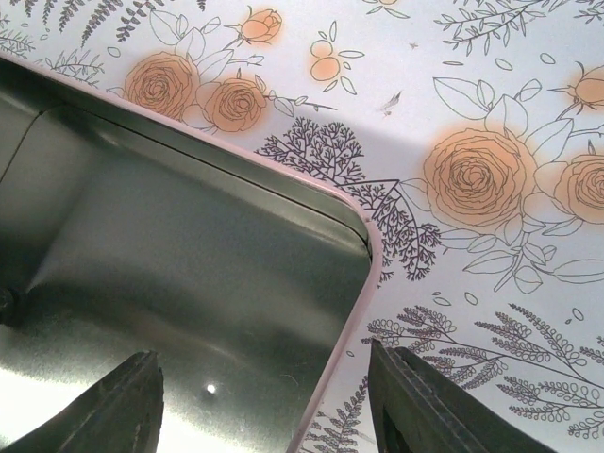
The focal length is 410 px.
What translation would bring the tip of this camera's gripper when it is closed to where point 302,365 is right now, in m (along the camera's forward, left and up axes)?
(0.060, -0.007, -0.019)

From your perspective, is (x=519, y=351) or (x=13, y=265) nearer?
(x=519, y=351)

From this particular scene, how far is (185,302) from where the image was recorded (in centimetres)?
16.4

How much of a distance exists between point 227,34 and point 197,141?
0.214ft

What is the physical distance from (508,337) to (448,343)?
0.80 inches

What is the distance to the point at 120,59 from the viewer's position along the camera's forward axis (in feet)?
0.643

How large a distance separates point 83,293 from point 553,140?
20.2 centimetres

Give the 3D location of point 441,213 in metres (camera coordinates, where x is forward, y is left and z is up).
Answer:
(0.162, -0.053, 0.005)

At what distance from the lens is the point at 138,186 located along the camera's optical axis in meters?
0.175

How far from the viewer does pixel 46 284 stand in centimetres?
17.4

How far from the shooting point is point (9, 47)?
207 mm

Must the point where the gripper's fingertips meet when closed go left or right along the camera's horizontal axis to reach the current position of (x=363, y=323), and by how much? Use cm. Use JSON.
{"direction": "right", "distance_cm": 3.0}

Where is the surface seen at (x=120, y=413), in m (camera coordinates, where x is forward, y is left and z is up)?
(0.069, 0.032, -0.033)

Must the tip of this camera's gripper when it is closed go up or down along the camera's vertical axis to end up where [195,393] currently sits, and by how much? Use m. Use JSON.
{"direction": "down", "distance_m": 0.032}

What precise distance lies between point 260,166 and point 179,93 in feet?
0.216

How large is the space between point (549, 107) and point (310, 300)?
0.119 meters

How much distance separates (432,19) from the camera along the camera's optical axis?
17.7 centimetres

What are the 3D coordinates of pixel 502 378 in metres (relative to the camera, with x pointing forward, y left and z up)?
(0.148, -0.070, -0.054)

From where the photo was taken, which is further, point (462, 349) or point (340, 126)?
point (340, 126)

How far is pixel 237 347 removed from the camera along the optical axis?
0.159 metres

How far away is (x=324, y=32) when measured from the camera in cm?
18.3

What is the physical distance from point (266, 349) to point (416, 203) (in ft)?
0.270

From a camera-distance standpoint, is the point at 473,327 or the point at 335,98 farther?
the point at 335,98

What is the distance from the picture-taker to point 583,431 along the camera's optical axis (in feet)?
0.468

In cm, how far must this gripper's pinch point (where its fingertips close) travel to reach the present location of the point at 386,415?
2.7
